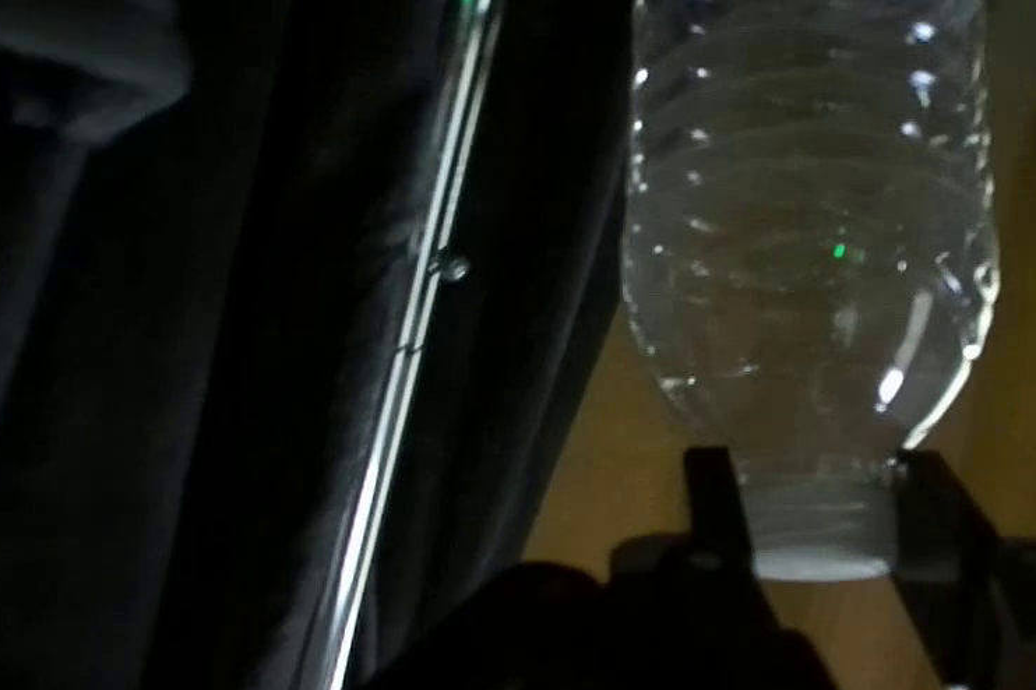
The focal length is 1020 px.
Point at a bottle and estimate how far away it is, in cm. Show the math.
Location: (811, 270)
Edge pixels: (624, 233), (993, 233)
Span in the image = 993 - 624 = 369 px
True span ~ 5.8 cm
Depth = focal length * true span / span in the image = 1020 * 5.8 / 369 = 16.0 cm
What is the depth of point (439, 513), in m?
0.352
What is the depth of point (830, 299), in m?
0.155
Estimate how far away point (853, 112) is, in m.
0.156
